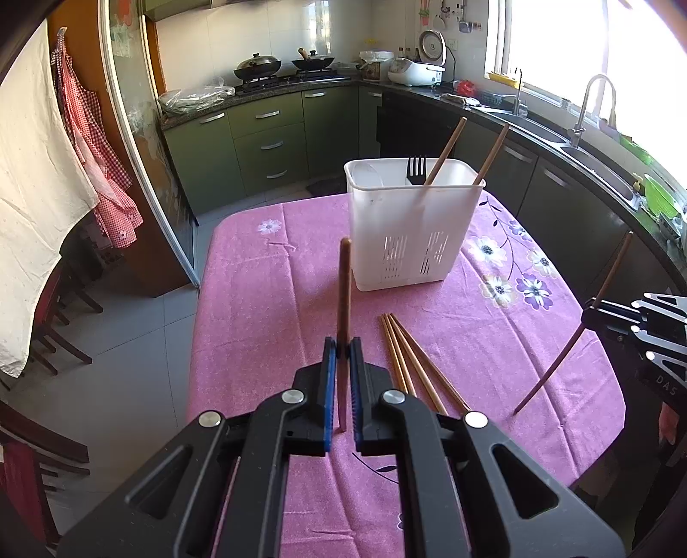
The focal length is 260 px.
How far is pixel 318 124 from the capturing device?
153.3 cm

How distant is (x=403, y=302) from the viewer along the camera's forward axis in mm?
335

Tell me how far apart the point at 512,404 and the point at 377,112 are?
5.285 ft

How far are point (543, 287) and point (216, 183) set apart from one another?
69.99 inches

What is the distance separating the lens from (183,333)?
3.659 ft

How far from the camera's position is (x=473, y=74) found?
3.622 feet

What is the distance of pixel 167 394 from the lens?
91.3cm

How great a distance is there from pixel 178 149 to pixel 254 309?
1.49 m

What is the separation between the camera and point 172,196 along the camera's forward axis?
1226 mm

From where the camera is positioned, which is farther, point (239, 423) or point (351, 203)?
point (351, 203)

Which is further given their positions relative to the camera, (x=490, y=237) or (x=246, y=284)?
(x=490, y=237)

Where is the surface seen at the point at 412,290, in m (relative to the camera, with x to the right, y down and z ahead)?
(0.096, 0.013, 0.347)

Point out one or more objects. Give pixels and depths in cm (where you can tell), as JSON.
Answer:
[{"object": "fork", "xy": [416, 171], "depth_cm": 27.7}, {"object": "sink", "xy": [601, 168]}, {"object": "utensil holder", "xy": [411, 223], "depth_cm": 26.1}, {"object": "table", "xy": [275, 300], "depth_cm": 34.4}]

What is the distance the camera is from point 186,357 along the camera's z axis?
1037 millimetres

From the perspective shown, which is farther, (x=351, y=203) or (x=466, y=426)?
(x=351, y=203)

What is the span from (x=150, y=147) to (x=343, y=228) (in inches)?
47.93

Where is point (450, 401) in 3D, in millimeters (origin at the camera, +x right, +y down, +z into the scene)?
(118, 131, 247)

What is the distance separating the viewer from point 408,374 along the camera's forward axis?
26.9 centimetres
